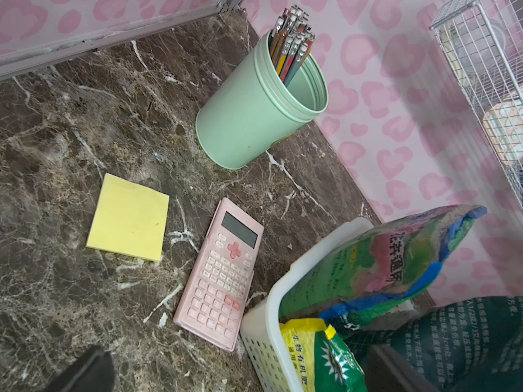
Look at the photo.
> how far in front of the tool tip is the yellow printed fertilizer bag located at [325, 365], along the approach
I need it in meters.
About 0.111 m
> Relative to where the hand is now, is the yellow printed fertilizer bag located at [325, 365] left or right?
Right
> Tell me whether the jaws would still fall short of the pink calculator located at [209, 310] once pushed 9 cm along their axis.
Yep
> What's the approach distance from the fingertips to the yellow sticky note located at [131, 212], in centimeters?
About 21.5 cm
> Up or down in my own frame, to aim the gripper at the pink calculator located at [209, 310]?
Down
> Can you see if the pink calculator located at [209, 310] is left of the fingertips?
Yep
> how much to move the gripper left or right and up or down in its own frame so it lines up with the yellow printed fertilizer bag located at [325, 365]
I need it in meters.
0.079 m right; 0.163 m down
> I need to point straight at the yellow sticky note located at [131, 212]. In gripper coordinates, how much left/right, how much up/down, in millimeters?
118 mm left; 73 mm down
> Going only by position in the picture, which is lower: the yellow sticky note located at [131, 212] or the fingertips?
The fingertips
